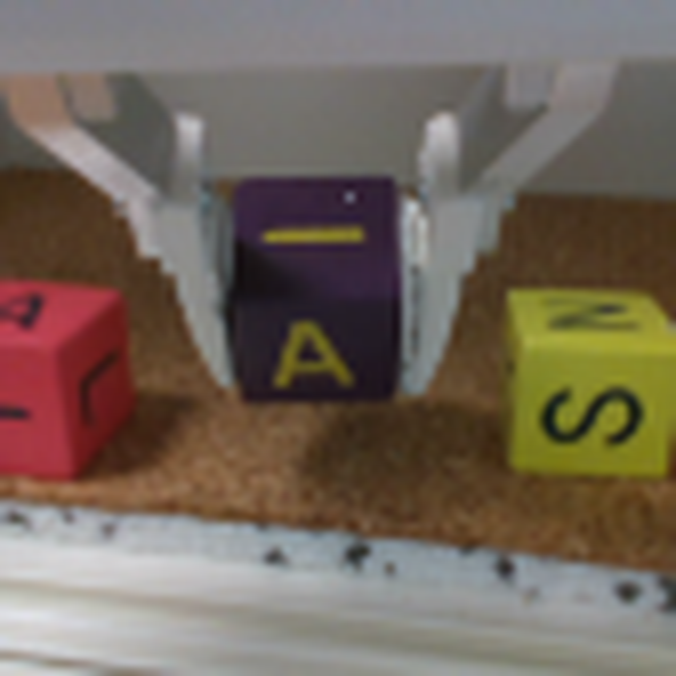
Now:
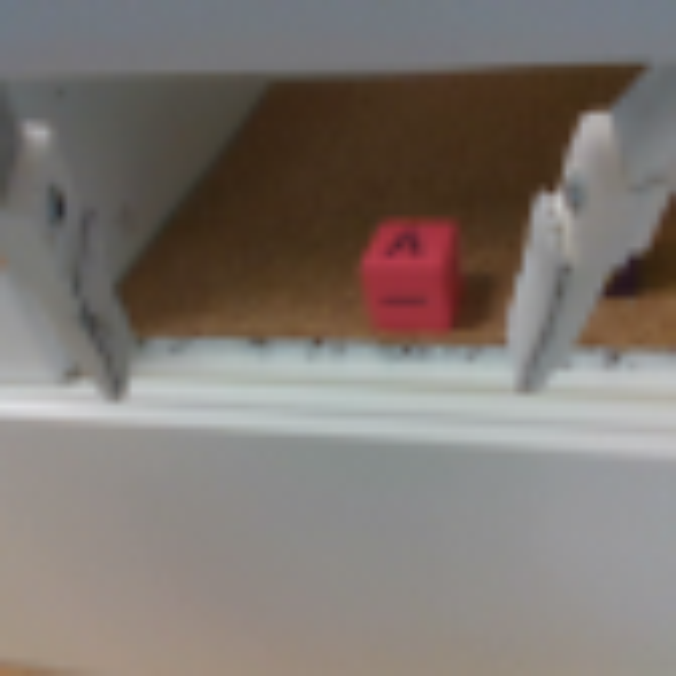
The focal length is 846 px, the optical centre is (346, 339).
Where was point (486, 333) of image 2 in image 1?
[141, 491]
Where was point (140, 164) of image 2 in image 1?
out of view
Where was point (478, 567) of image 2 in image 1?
out of view
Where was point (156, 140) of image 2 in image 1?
out of view
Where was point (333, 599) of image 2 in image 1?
out of view
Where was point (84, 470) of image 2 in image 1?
out of view
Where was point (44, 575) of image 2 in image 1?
out of view
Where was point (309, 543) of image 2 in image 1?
out of view
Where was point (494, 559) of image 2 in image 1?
out of view
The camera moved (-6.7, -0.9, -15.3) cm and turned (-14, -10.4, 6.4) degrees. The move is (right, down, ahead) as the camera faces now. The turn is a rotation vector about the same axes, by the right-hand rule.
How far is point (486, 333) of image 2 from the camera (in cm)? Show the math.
Match in image 1: (141, 491)
Lens distortion: small
With the camera's turn undone = (141, 491) rotated by (14, 10.4, -6.4) degrees = (307, 294)
Shift in x = 307 - 486 = -179 px
Pixels from centre = 307 - 346 = -39 px
Depth = (focal length * move right - pixels from centre * move ahead) / shift = (846 * (-6.7) - (-39) * (-15.3)) / (-179) = (-5668.2 - 596.7) / (-179) = -6264.9 / (-179) = 35.0 cm
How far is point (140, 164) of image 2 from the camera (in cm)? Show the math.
Match in image 1: out of view, so can't triangulate
Depth ≈ 45.3 cm
